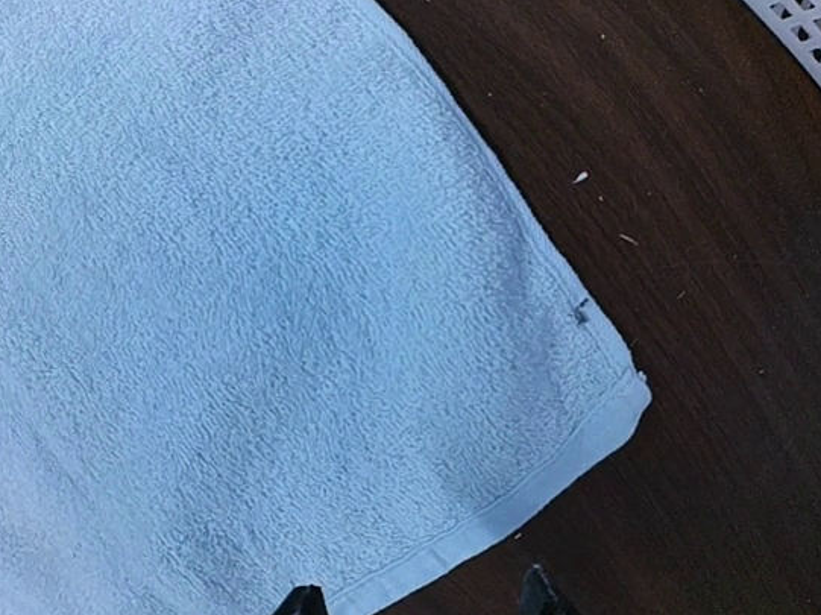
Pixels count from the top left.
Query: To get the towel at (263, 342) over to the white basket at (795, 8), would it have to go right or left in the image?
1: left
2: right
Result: 2
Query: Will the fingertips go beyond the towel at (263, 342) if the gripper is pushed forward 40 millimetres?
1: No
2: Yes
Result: 1
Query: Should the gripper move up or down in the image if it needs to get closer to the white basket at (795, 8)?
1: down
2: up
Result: 2
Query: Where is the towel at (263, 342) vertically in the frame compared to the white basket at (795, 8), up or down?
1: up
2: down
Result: 2
